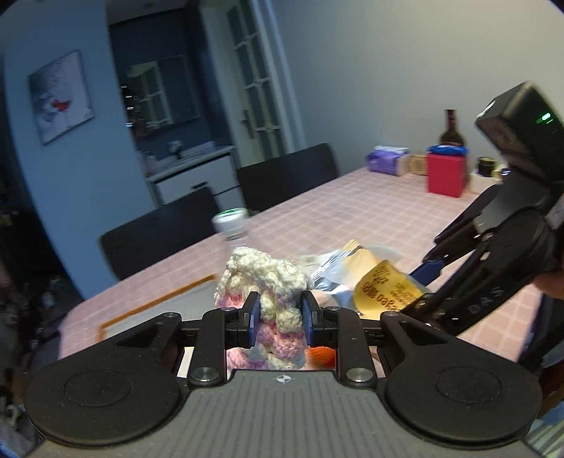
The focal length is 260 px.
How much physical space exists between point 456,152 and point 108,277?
84.42 inches

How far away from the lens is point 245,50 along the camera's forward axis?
1.479 meters

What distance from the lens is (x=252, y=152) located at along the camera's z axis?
2038mm

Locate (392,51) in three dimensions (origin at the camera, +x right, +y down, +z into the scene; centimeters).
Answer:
(37.0, -63.0, 69.5)

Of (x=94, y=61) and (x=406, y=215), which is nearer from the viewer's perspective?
(x=406, y=215)

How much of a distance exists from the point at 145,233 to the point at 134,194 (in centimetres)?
116.7

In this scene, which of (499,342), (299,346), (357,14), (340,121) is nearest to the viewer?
(299,346)

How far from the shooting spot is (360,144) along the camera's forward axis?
1.053 m

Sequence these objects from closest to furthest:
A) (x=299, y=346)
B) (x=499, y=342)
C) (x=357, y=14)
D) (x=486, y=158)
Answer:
(x=299, y=346) < (x=499, y=342) < (x=486, y=158) < (x=357, y=14)

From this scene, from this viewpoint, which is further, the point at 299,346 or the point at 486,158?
the point at 486,158

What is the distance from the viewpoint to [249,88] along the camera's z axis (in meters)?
1.672

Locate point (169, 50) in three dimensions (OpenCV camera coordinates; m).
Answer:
(-1.057, -1.660, 1.791)

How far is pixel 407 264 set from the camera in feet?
1.471

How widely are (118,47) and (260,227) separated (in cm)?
225.9

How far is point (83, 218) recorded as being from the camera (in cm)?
142.5

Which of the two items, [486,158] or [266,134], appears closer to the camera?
[486,158]

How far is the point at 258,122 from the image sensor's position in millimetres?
1803

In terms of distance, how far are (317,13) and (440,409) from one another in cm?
126.4

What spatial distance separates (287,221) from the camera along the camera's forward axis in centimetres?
71.7

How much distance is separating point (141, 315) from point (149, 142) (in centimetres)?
213.3

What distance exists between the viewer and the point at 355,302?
179 mm

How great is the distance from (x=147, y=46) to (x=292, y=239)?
2331 mm

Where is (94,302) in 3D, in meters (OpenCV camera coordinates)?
(-0.503, 0.182, 0.540)
